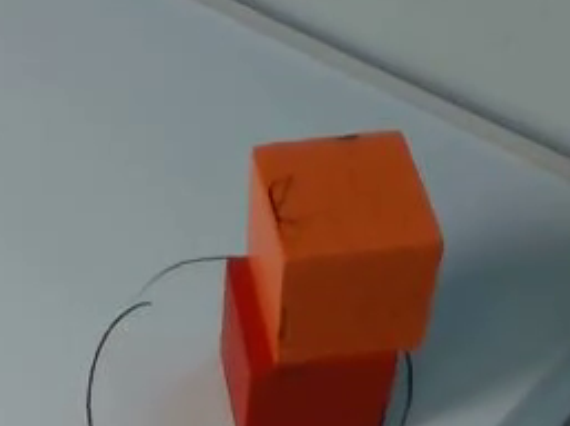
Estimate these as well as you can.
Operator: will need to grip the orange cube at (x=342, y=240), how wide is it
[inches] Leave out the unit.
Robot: 2.5
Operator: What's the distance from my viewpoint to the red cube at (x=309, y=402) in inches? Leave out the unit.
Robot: 18.3
